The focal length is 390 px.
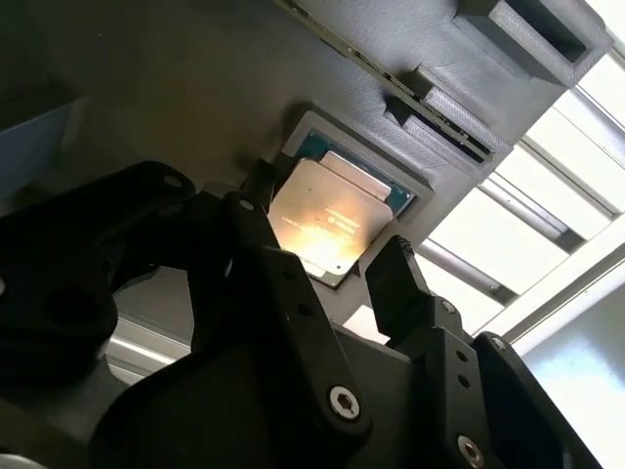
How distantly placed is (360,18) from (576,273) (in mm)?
159

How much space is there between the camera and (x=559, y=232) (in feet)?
0.58

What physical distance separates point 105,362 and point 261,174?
0.283 feet

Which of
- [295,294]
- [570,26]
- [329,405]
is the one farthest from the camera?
[570,26]

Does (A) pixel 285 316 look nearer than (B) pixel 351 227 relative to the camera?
Yes

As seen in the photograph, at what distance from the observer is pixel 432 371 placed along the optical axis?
85mm

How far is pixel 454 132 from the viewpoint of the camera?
0.12m

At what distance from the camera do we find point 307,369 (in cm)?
6.5

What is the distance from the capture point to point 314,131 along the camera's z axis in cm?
13.3

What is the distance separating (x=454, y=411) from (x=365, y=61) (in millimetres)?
109

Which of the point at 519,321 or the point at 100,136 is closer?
the point at 100,136

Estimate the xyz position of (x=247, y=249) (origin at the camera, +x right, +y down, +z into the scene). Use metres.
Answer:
(-0.015, 0.004, 0.091)

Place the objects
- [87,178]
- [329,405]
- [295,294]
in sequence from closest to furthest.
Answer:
1. [329,405]
2. [295,294]
3. [87,178]

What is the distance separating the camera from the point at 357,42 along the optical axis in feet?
0.42

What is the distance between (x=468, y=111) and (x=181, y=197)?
0.09 metres

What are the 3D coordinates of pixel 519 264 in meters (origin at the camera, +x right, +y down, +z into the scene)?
(0.100, 0.015, 0.186)

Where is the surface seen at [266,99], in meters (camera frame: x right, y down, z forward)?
(-0.016, -0.048, 0.137)

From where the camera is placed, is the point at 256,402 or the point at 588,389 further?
the point at 588,389

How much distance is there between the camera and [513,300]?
19.9 centimetres

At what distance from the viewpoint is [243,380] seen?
69mm

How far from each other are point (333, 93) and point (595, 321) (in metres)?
0.20

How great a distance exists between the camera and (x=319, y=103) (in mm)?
138

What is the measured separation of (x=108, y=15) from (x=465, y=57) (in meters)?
0.12
